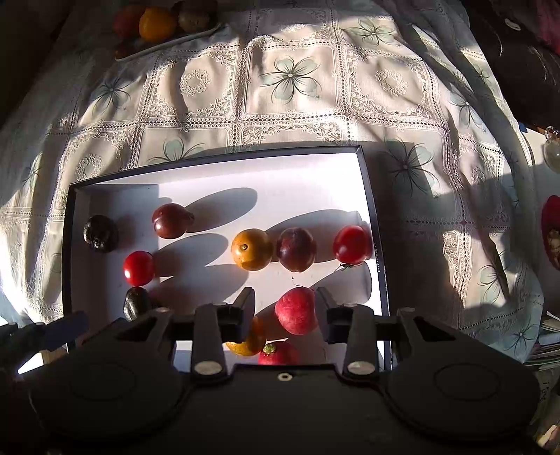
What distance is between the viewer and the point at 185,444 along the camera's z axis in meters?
0.033

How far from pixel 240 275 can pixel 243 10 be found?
0.418 metres

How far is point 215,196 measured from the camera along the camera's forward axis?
0.857 ft

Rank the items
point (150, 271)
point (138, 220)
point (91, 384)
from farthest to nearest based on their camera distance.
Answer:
point (138, 220)
point (150, 271)
point (91, 384)

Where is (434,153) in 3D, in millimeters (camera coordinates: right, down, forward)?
(175, -92, 262)

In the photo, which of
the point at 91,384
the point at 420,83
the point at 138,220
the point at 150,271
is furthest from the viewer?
the point at 420,83

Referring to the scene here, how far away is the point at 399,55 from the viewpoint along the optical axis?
0.958ft

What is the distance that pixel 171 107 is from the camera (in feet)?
0.937

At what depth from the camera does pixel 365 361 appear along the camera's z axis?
0.060m

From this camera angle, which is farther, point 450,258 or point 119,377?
point 450,258

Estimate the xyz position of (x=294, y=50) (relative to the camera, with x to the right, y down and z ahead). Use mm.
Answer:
(11, -248, 296)

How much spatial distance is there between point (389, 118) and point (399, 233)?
0.143 metres

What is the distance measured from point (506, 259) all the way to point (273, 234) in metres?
0.306

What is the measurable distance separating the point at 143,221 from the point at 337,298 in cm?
21.8

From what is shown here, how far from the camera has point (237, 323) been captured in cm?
9.8

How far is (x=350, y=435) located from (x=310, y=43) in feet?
1.304

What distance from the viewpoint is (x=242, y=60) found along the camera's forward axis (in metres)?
0.294

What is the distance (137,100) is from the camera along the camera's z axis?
0.286 meters

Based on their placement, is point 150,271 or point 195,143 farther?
point 195,143

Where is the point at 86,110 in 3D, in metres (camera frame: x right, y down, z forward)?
(-0.298, -0.182, 0.273)

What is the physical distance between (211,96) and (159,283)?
9.38 inches

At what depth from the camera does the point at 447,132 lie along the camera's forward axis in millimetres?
271

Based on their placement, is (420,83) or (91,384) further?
(420,83)
